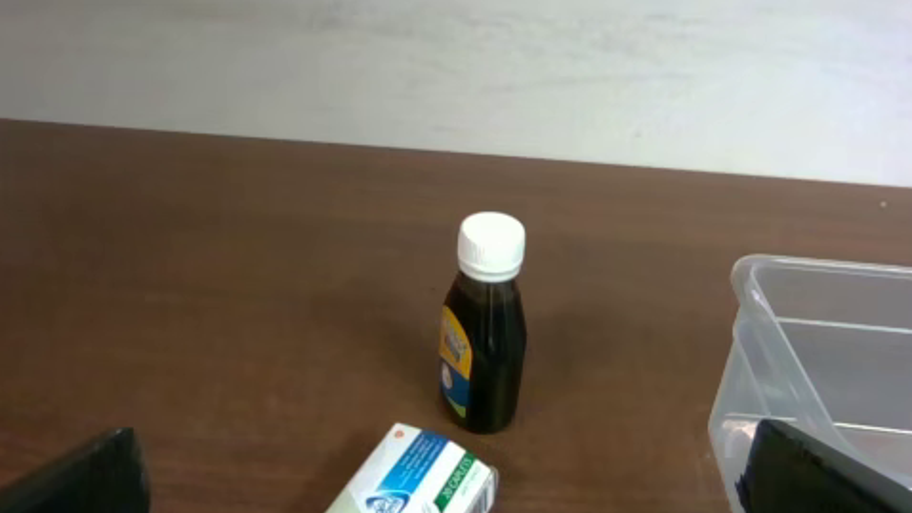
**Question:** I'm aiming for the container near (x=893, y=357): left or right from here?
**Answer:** Right

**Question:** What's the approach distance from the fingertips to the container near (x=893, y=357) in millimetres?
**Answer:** About 173 mm

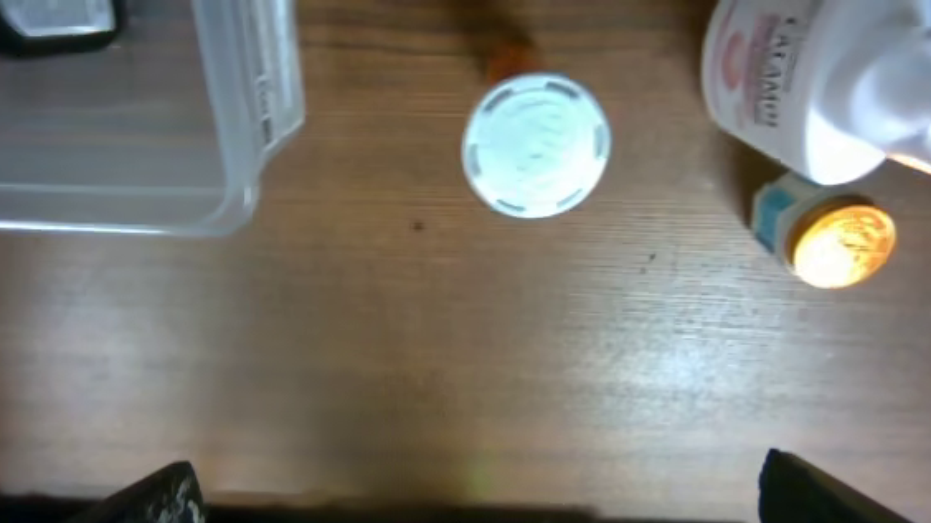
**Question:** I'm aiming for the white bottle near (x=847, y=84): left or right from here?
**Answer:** Right

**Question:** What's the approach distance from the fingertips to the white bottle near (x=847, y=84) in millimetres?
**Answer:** About 87 mm

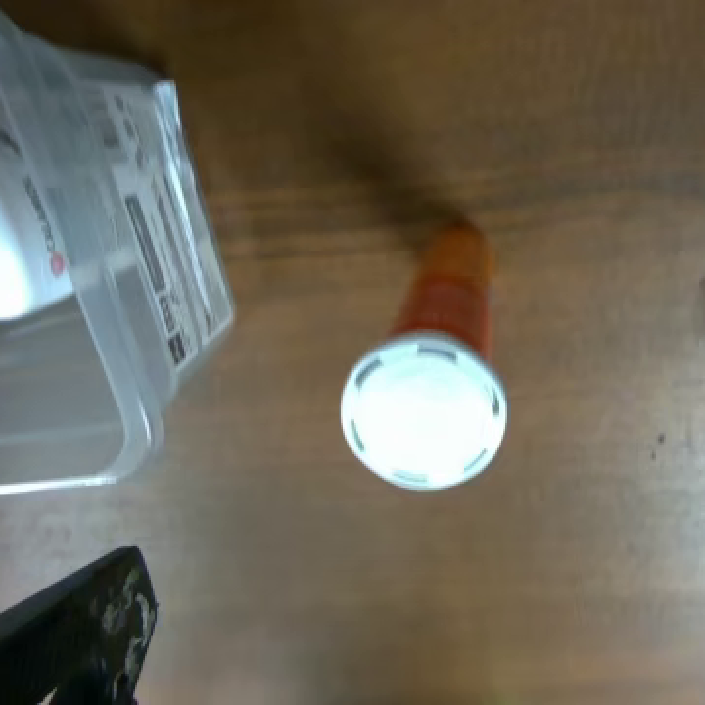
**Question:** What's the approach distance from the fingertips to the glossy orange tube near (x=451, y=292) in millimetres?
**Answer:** About 89 mm

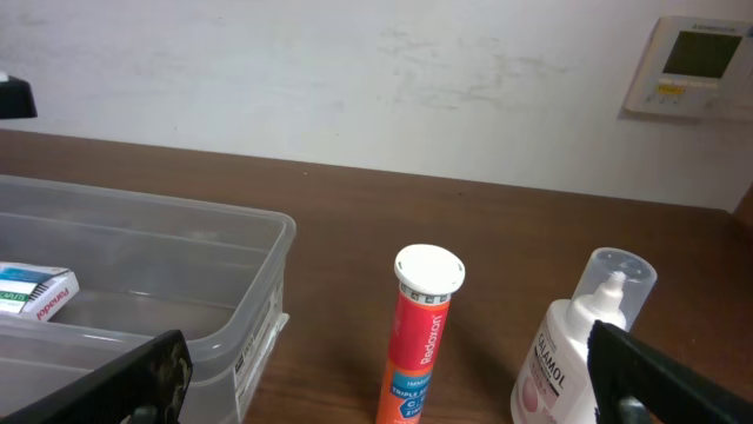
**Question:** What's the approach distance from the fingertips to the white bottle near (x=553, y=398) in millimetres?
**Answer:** About 83 mm

